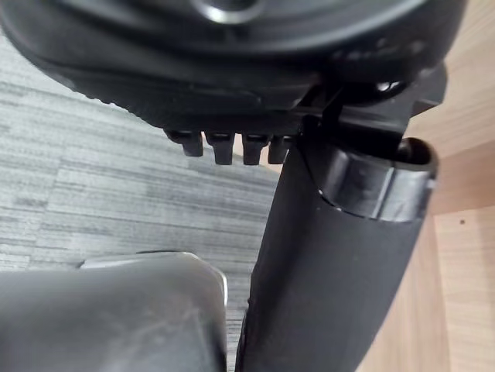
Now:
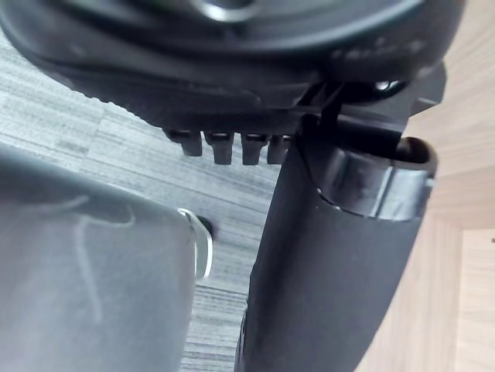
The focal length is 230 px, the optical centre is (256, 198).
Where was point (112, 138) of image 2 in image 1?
[71, 186]
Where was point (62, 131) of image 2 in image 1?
[18, 188]
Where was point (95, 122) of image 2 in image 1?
[52, 173]
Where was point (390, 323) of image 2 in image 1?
hidden
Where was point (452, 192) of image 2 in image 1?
hidden
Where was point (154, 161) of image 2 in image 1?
[119, 202]
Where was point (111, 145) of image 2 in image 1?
[71, 193]
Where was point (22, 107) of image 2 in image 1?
out of view
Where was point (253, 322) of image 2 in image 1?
on the gripper
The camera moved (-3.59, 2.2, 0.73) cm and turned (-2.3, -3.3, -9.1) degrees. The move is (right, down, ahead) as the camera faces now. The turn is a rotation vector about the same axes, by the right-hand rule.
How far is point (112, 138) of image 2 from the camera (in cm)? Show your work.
In image 1: (71, 186)
Lens distortion: small
Corrected for the turn = (71, 186) rotated by (2.3, 3.3, 9.1) degrees = (96, 150)
Disparity in x = 96 − 112 = -16 px
Pixels from centre = 96 − 256 = -160 px
Depth = (focal length × move right − pixels from centre × move ahead) ÷ disparity = (230 × (-3.59) − (-160) × 0.73) ÷ (-16) = (-825.7 − (-116.8)) ÷ (-16) = -708.9 ÷ (-16) = 44.3 cm
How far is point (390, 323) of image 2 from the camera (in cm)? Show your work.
In image 1: hidden, so can't triangulate
Estimated depth ≈ 54.7 cm
